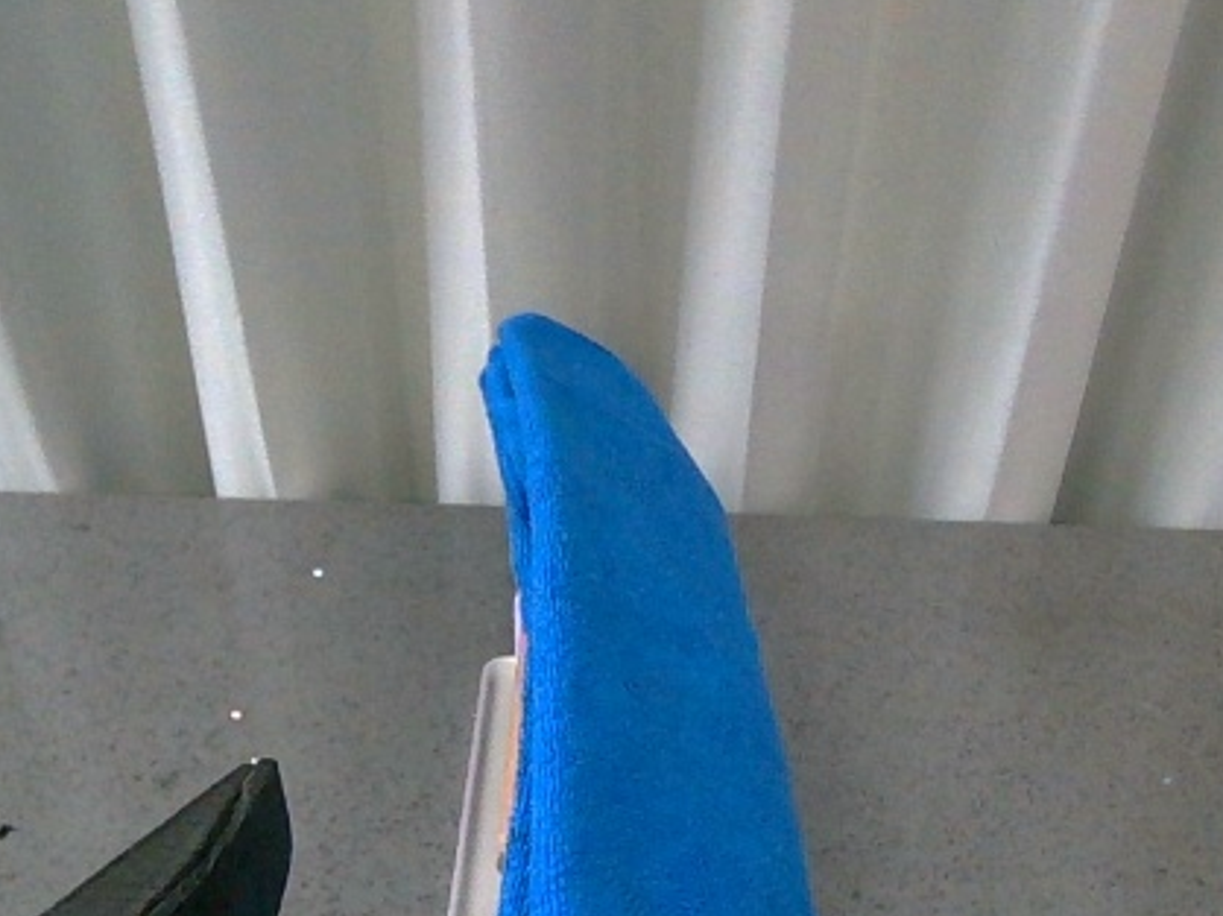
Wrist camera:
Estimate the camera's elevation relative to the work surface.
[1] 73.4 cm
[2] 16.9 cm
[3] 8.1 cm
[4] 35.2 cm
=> 4
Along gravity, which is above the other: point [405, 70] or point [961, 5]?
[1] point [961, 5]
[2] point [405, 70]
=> 1
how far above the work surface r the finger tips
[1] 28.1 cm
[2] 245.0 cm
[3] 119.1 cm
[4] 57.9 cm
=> 1
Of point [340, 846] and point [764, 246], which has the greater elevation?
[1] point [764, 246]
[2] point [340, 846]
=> 1
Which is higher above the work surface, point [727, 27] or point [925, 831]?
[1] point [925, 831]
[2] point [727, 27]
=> 2
